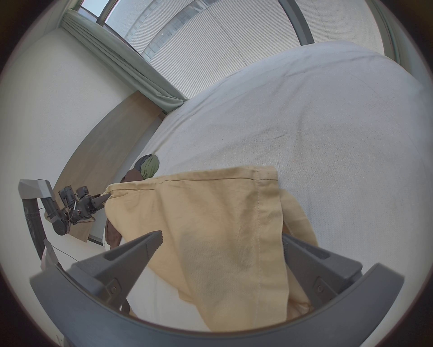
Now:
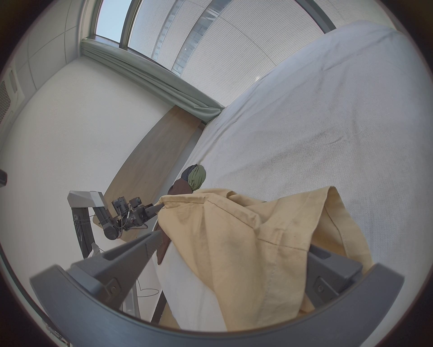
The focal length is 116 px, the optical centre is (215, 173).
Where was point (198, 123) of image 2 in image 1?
[159, 112]
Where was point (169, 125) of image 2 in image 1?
[128, 111]
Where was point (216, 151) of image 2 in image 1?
[171, 141]
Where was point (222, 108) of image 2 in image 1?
[186, 100]
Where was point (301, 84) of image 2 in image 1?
[261, 86]
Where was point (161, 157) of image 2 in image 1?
[115, 145]
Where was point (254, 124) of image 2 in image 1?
[210, 118]
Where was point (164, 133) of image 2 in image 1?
[121, 119]
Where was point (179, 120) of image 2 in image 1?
[139, 107]
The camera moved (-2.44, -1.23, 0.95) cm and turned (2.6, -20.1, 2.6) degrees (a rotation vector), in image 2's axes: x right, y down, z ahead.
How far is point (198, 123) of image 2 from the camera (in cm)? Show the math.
Same point in image 1: (159, 112)
Lens distortion: too large to triangulate
Estimated depth ~ 137.1 cm
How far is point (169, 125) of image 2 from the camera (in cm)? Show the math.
Same point in image 1: (128, 111)
Lens distortion: too large to triangulate
Estimated depth ~ 116.7 cm
